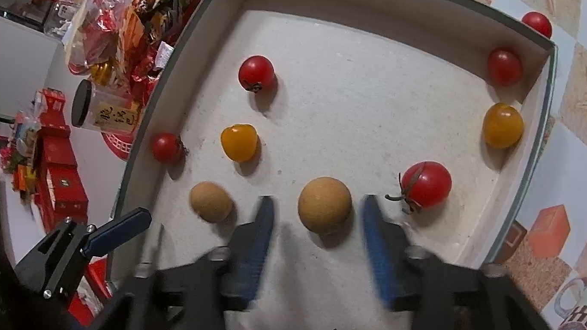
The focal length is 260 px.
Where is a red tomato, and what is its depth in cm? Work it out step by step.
Pixel: (255, 73)
Edge pixels: (239, 81), (272, 65)
Span in the image = sqrt((272 - 239)^2 + (81 - 65)^2) = 37 px
Physical span ≈ 2.1 cm
Depth = focal length * physical span / span in the image = 260 * 2.1 / 37 = 14.8 cm
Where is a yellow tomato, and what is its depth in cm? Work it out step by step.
Pixel: (239, 139)
Edge pixels: (239, 124), (239, 162)
Span in the image = 162 - 124 = 38 px
Physical span ≈ 2.1 cm
Depth = focal length * physical span / span in the image = 260 * 2.1 / 38 = 14.4 cm
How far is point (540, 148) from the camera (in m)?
0.078
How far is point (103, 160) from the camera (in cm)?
77.1
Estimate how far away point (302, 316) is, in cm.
12.8
